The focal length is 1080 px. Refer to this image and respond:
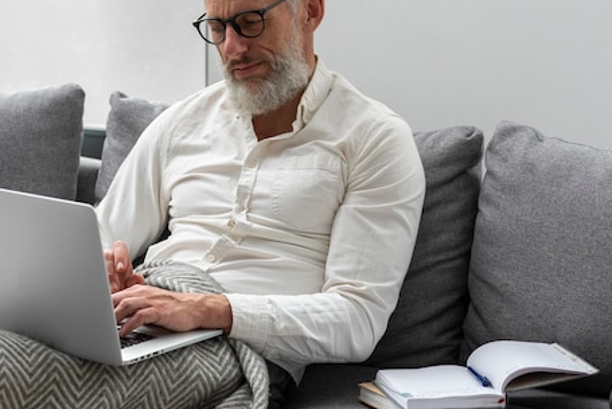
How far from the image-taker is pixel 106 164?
7.87ft

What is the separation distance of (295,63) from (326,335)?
21.1 inches

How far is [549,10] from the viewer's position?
245 cm

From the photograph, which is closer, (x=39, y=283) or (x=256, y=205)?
(x=39, y=283)

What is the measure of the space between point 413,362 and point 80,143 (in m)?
0.90

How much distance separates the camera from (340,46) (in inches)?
105

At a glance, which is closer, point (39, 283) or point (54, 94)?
point (39, 283)

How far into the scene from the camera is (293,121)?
2.08m

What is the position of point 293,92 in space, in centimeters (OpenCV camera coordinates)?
(-2, -22, 208)

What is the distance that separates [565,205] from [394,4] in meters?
0.85

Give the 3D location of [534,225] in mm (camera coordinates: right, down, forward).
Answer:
(414, 38, 1972)

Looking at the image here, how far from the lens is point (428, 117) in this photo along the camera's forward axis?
2598mm

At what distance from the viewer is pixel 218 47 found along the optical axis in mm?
2111

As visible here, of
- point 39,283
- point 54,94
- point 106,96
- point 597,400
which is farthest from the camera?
point 106,96

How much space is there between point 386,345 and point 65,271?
2.58 feet

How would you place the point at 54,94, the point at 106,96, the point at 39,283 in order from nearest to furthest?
the point at 39,283 → the point at 54,94 → the point at 106,96

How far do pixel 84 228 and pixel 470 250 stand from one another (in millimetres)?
915

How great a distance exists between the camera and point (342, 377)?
202 cm

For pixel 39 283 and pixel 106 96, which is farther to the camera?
pixel 106 96

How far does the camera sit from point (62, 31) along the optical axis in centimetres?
310

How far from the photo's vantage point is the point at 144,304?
5.52ft

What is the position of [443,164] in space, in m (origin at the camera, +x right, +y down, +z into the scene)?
(0.27, -0.08, 2.11)

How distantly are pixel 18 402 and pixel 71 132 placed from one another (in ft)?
3.19
